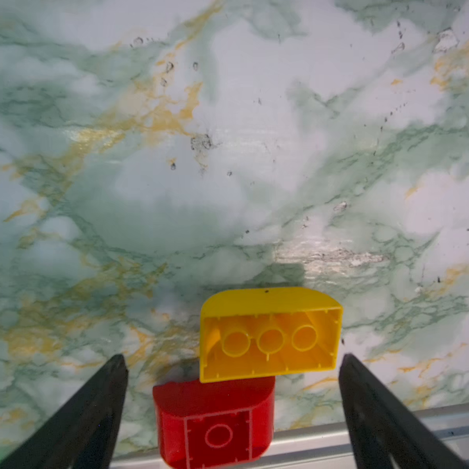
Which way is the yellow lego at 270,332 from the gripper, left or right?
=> right
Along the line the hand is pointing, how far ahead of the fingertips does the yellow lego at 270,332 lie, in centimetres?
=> 2.4 cm
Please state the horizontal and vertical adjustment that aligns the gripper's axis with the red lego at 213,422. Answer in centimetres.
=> 0.7 cm to the left and 5.0 cm down
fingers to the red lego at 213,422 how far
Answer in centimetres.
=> 5.1 cm
